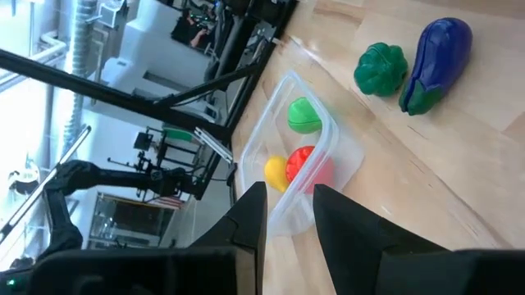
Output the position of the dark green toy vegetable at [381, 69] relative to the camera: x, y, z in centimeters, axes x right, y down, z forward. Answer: (11.1, -7.3, 24.1)
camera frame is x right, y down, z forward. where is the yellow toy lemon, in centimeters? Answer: (2.2, 2.1, 37.7)
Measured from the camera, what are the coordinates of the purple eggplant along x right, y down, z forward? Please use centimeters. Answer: (13.6, -8.0, 19.2)
